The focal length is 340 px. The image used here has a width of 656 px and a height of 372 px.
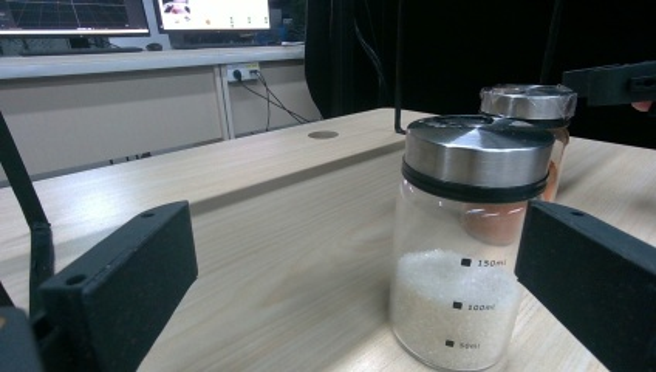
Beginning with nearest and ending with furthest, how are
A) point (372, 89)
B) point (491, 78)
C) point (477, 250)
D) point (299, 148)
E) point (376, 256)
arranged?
1. point (477, 250)
2. point (376, 256)
3. point (299, 148)
4. point (491, 78)
5. point (372, 89)

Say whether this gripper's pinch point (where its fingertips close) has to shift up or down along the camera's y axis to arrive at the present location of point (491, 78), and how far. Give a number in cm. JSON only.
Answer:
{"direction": "up", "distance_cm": 37.2}

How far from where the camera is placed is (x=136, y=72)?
144.2cm

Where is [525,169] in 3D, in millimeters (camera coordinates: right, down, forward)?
(64, -5, 108)

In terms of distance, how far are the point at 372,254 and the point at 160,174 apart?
10.58 inches

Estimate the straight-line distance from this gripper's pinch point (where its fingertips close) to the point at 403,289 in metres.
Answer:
0.05

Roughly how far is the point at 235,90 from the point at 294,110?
391mm

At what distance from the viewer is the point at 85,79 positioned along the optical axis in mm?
1331

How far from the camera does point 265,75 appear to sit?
1.84m

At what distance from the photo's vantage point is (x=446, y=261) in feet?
0.41

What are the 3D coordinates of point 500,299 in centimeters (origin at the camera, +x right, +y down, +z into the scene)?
(6.6, 4.3, 12.7)

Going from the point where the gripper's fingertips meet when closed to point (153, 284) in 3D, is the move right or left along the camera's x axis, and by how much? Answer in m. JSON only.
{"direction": "left", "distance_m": 0.047}

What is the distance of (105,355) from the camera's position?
0.06m

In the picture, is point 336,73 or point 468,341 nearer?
point 468,341

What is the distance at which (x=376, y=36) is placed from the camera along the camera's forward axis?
1.49 meters

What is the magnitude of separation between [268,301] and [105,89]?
1567mm

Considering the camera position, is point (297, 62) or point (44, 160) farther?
point (297, 62)

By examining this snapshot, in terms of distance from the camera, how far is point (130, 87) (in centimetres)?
144.5

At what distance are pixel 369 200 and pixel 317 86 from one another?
1.44m

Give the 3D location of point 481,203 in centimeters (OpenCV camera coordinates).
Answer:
(5.2, 0.6, 11.2)

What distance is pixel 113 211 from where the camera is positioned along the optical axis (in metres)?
0.29

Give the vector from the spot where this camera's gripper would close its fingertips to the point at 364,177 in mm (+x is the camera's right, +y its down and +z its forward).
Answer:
(29, -17, 243)

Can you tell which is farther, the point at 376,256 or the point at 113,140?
the point at 113,140

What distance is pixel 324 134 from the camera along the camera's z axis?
520mm

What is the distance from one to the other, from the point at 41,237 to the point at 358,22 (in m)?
1.55

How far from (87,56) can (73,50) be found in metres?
0.17

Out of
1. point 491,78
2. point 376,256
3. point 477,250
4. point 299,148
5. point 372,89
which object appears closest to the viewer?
point 477,250
